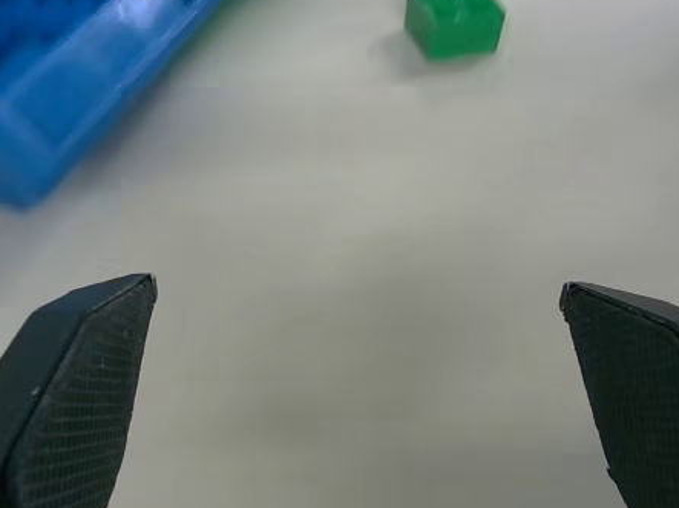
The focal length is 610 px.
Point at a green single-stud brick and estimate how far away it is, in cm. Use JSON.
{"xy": [455, 20], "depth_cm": 24.2}
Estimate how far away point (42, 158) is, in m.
0.170
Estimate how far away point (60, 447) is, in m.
0.065
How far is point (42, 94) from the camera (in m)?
0.174
